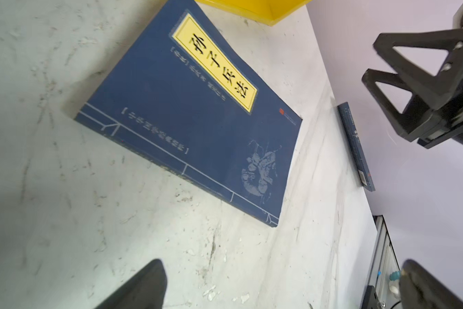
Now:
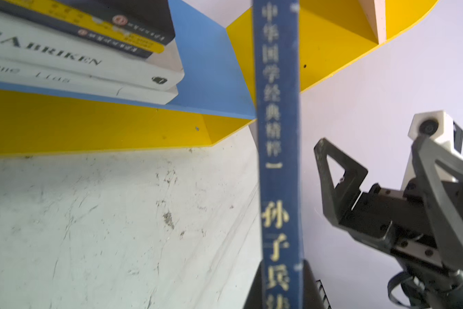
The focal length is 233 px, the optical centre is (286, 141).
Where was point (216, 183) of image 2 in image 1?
[281, 80]
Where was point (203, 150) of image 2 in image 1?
[261, 27]
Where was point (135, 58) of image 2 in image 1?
out of view
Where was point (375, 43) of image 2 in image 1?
out of view
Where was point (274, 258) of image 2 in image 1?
moved
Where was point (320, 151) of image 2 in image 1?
moved
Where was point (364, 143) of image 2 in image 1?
out of view
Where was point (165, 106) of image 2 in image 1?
out of view
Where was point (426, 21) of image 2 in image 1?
out of view
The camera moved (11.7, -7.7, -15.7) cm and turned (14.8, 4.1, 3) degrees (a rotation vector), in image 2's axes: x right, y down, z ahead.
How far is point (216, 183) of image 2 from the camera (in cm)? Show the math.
In image 1: (281, 80)
Lens distortion: small
Corrected for the turn = (281, 80) rotated by (-14.8, -4.1, -3) degrees = (263, 142)
Disparity in x = 263 − 216 = 47 px
Pixels from centre = 263 − 286 = -23 px
Depth = (focal length × move right − pixels from centre × move ahead) ÷ disparity = (233 × 11.7 − (-23) × (-15.7)) ÷ 47 = (2726.1 − 361.1) ÷ 47 = 2365 ÷ 47 = 50.3 cm
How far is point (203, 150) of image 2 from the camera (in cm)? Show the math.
In image 1: (261, 27)
Lens distortion: small, but non-square pixels can throw off triangulation
Estimated depth ≈ 51.1 cm
